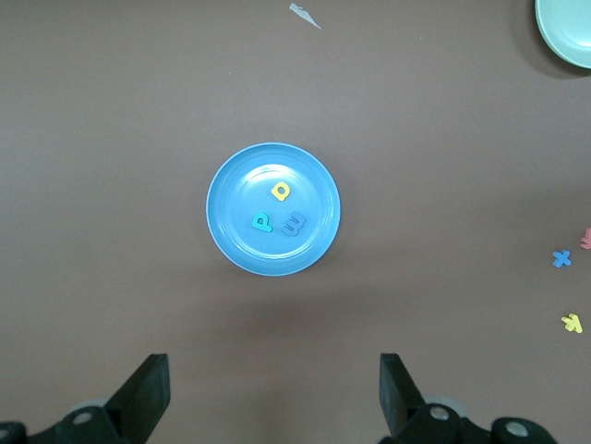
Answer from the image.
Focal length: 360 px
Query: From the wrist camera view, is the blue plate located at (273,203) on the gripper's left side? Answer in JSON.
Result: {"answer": true}
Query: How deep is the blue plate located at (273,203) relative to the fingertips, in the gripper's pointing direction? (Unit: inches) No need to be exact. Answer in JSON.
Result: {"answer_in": 15}
